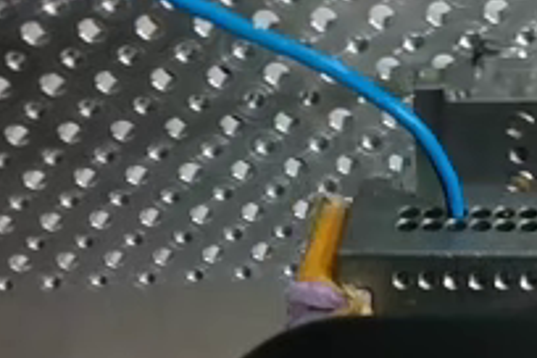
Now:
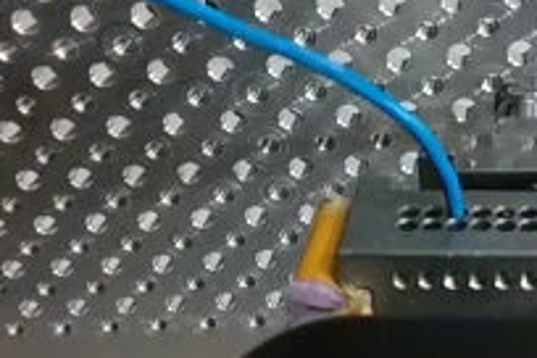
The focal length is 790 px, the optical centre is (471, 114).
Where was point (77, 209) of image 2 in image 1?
[67, 164]
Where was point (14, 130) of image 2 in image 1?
[4, 85]
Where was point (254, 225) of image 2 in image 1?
[241, 178]
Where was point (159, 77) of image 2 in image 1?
[147, 33]
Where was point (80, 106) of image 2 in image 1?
[69, 61]
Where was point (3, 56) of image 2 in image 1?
out of view
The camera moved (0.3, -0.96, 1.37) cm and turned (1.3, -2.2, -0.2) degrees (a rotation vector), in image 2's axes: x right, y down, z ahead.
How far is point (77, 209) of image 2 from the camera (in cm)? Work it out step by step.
Match in image 1: (67, 164)
Lens distortion: small
Without the rotation = (67, 164) rotated by (-1.3, 2.2, 0.2) degrees = (104, 180)
Parallax in y = 180 - 209 = -29 px
Pixels from centre = 180 - 114 = 66 px
Depth = (focal length * move down - pixels from centre * move ahead) / parallax = (790 * (-0.96) - 66 * 1.37) / (-29) = (-758.4 - 90.42) / (-29) = -848.82 / (-29) = 29.3 cm
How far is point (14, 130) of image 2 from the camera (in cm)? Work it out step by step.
Match in image 1: (4, 85)
Lens distortion: small
Without the rotation = (4, 85) rotated by (-1.3, 2.2, 0.2) degrees = (44, 102)
Parallax in x = 44 - 14 = 30 px
Pixels from centre = 44 - 471 = -427 px
Depth = (focal length * move right - pixels from centre * move ahead) / parallax = (790 * 0.3 - (-427) * 1.37) / 30 = (237 - (-584.99)) / 30 = 821.99 / 30 = 27.4 cm
